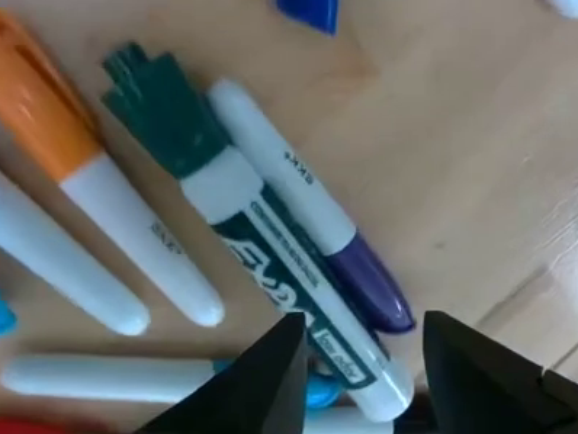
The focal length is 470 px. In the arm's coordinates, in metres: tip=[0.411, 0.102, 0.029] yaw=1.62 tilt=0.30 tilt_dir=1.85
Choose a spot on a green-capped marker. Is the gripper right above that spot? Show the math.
Green-capped marker: pixel (260, 260)
Spot straight below the gripper: (348, 304)
Gap right in the picture ≈ -0.023 m
Gap up in the picture ≈ 0.014 m
Picture right, in the arm's axes = (cos(yaw), sin(yaw)) = (cos(1.62), sin(1.62)) = (-0.049, 0.999)
Picture up, in the arm's axes = (-sin(yaw), cos(yaw)) = (-0.999, -0.049)
Move = gap right × picture right + gap up × picture up = -0.023 × (-0.049, 0.999) + 0.014 × (-0.999, -0.049) = (-0.013, -0.024) m
New position = tip + move = (0.411, 0.102) + (-0.013, -0.024) = (0.398, 0.078) m
Distance to move = √((-0.013)² + (-0.024)²) = 0.027 m
Lined up (within 0.02 m)? 0.027 ≥ 0.02, so no
